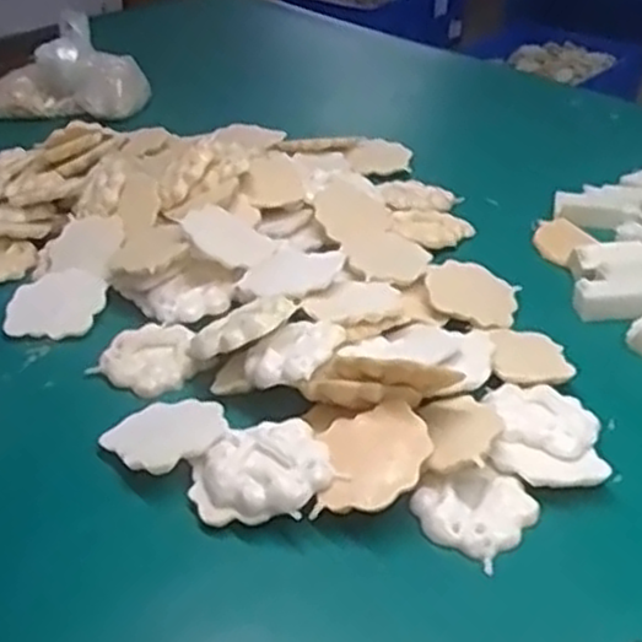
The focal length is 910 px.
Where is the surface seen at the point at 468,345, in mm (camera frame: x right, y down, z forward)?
(84, 13, 534)

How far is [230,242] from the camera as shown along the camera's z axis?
1.999ft

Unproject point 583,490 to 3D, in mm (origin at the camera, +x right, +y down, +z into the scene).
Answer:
(127, 82, 461)

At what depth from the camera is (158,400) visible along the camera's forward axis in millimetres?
522

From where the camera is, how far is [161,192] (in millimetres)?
657

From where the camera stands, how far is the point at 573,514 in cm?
45.2

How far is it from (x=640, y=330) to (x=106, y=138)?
1.430ft

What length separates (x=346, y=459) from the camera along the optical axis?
1.490 feet

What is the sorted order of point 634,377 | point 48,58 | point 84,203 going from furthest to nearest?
point 48,58 → point 84,203 → point 634,377

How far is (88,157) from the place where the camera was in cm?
71.1

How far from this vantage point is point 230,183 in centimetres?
66.7

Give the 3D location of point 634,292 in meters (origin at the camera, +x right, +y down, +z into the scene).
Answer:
(0.198, -0.019, 0.593)

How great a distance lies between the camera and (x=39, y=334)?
22.76 inches

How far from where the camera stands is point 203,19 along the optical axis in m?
1.290

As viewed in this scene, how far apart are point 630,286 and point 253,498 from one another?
299mm

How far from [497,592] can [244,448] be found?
0.448 feet

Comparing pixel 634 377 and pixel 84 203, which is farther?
pixel 84 203

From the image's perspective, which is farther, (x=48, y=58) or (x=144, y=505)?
(x=48, y=58)

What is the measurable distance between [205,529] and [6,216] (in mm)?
340

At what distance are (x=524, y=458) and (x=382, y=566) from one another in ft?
0.305

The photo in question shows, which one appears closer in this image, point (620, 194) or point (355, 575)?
point (355, 575)

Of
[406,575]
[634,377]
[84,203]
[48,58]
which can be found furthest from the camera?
[48,58]

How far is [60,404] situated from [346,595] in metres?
0.201
